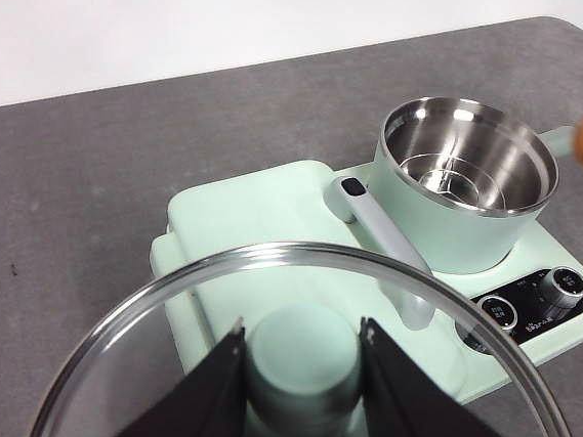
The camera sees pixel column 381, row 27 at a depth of 804 millimetres.
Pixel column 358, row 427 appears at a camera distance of 117 millimetres.
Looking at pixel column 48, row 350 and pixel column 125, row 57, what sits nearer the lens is pixel column 48, row 350.
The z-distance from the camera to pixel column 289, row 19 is 718 millimetres.
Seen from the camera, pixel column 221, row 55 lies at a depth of 710 millimetres.
